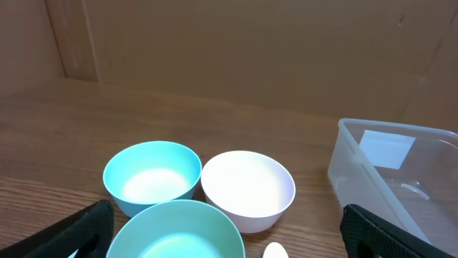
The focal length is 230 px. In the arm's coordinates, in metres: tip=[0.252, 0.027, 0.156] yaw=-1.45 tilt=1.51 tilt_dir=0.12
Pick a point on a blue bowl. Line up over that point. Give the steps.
Blue bowl: at (182, 228)
Spot straight below the gripper: below the image
Offset right in the image ≈ -0.036 m
Offset up in the image ≈ 0.103 m
Image right, in the arm's axes = (cos(yaw), sin(yaw)) = (cos(-1.45), sin(-1.45)) = (0.121, -0.993)
Image up, in the arm's axes = (-sin(yaw), cos(yaw)) = (0.993, 0.121)
Move = offset right * image right + offset up * image up = -0.036 * (0.121, -0.993) + 0.103 * (0.993, 0.121) = (0.098, 0.048) m
Target = tip + move = (0.252, 0.027) + (0.098, 0.048) = (0.350, 0.075) m
Length of the move = sqrt(0.098^2 + 0.048^2) = 0.109 m
Lined up before the move (within 0.02 m)? 0.109 >= 0.02, so no
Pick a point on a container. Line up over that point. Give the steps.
Container: at (248, 186)
Spot straight below the gripper: below the image
Offset right in the image ≈ 0.046 m
Offset up in the image ≈ 0.190 m
Image right, in the arm's axes = (cos(yaw), sin(yaw)) = (cos(-1.45), sin(-1.45)) = (0.121, -0.993)
Image up, in the arm's axes = (-sin(yaw), cos(yaw)) = (0.993, 0.121)
Move = offset right * image right + offset up * image up = 0.046 * (0.121, -0.993) + 0.190 * (0.993, 0.121) = (0.194, -0.023) m
Target = tip + move = (0.252, 0.027) + (0.194, -0.023) = (0.446, 0.004) m
Length of the move = sqrt(0.194^2 + (-0.023)^2) = 0.195 m
Lined up before the move (within 0.02 m)? 0.195 >= 0.02, so no
